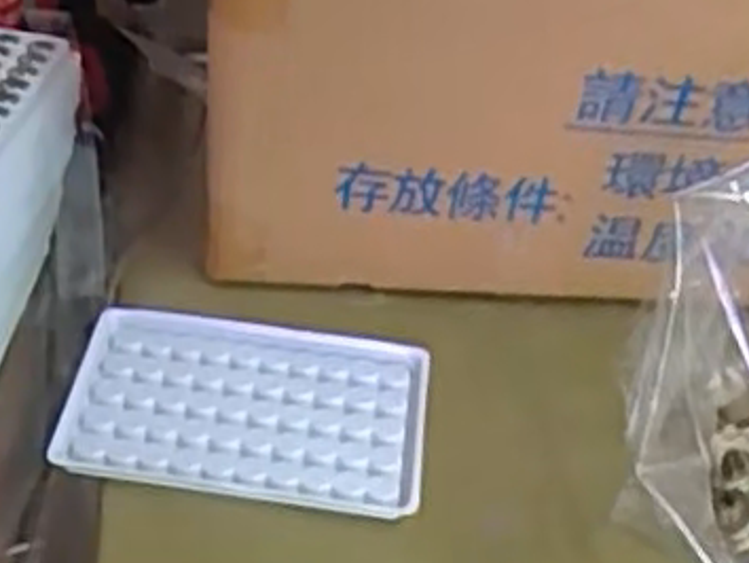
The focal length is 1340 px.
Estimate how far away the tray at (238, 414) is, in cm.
50.4
